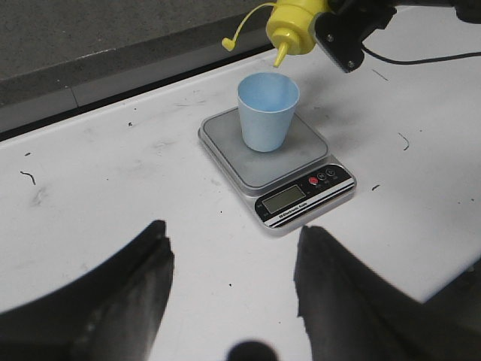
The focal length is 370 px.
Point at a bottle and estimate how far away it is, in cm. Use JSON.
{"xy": [291, 18], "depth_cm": 40.4}
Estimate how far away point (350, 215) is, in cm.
47.5
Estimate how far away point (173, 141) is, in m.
0.555
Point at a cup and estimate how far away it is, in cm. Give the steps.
Position in the image: (267, 95)
Edge pixels: (268, 72), (268, 151)
Span in the image = 151 - 72 = 79 px
Actual span ≈ 10.1 cm
Depth = focal length · actual span / span in the image = 370 · 10.1 / 79 = 47.3 cm
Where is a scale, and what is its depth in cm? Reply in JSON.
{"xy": [289, 184], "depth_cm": 47.7}
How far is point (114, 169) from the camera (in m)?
0.517
